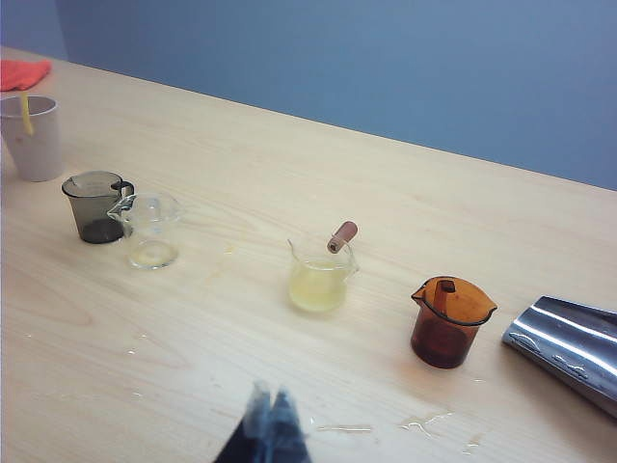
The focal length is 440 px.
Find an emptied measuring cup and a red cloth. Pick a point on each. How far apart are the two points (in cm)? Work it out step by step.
Emptied measuring cup: pixel (455, 306), depth ≈ 38.0 cm
Red cloth: pixel (17, 74), depth ≈ 84.5 cm
Offset in the image plane ≈ 78.4 cm
Depth offset = 84.5 - 38.0 = 46.5 cm
Straight-line distance = √(offset in the image plane² + depth offset²) = √(78.4² + 46.5²) = 91.2 cm
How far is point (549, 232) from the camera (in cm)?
58.9
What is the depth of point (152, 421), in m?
0.323
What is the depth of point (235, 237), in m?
0.516
